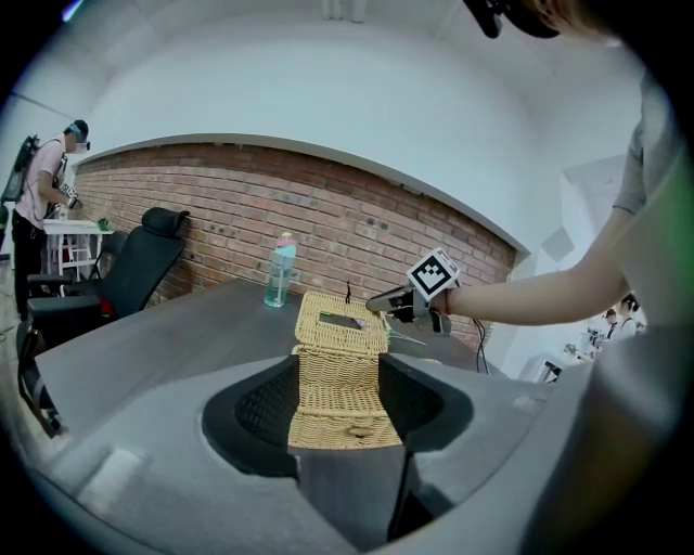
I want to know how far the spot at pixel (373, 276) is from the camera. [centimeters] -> about 83.3 centimeters
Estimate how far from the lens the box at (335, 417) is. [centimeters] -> about 14.9 centimeters
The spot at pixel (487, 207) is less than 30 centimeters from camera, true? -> no
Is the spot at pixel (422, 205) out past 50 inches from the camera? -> no
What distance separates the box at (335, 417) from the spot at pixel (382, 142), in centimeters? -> about 90.2 centimeters
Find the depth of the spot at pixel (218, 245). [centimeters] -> about 73.6 centimeters
